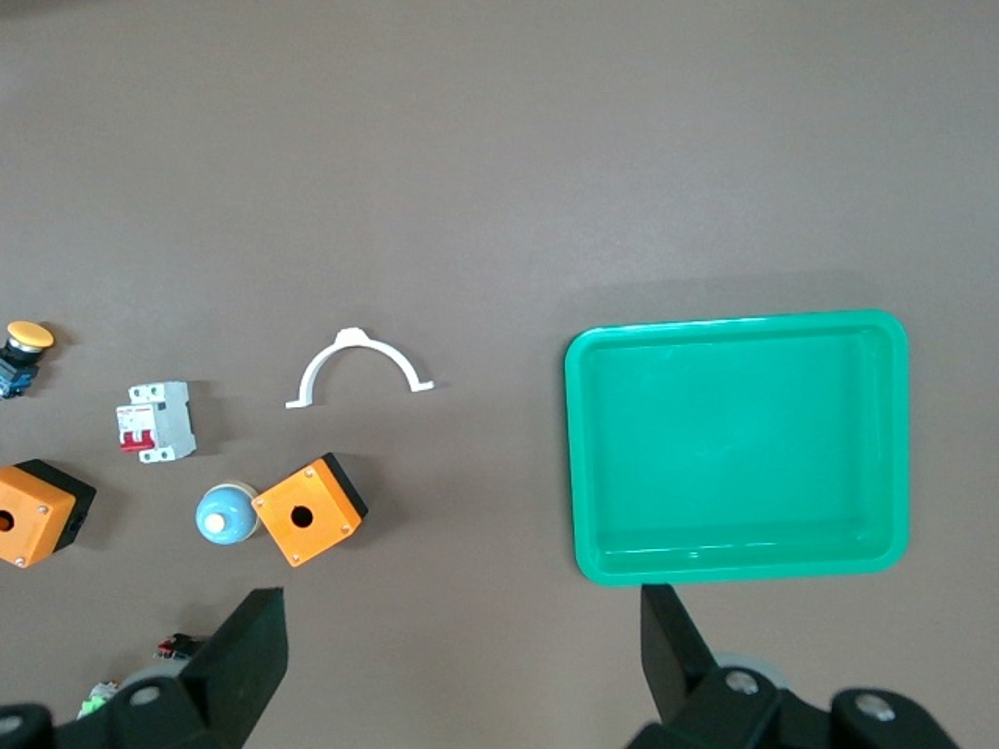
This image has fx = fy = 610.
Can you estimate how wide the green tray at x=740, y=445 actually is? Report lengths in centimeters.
33
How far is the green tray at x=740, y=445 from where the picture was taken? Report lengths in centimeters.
62
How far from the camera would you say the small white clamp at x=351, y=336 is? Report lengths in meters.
0.61
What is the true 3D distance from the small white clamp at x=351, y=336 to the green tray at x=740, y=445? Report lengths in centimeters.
41
